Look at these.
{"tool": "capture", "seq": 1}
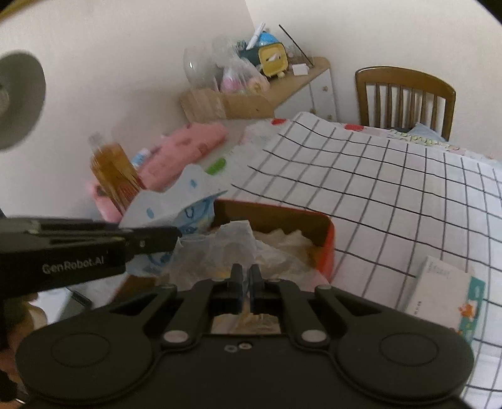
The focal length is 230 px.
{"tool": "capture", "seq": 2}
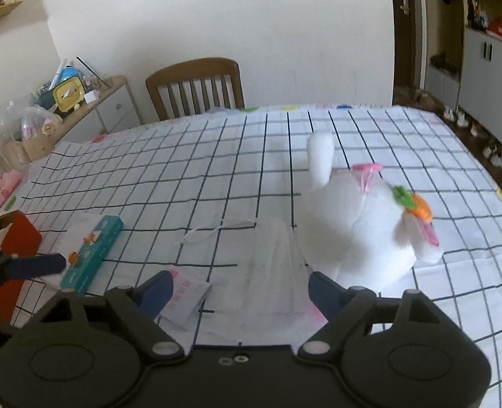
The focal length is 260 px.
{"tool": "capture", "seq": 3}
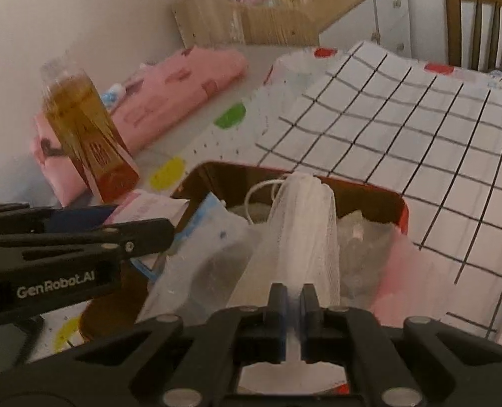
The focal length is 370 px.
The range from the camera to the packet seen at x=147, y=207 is 20.7 centimeters.
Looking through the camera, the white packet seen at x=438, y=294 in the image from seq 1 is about 14.9 centimeters away.
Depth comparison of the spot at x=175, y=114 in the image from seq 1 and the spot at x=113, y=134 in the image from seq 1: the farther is the spot at x=175, y=114 in the image from seq 1.
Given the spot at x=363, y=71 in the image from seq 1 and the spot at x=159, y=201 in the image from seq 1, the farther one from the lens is the spot at x=363, y=71 in the image from seq 1.
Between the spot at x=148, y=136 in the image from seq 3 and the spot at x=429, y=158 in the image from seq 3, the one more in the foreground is the spot at x=429, y=158 in the image from seq 3.
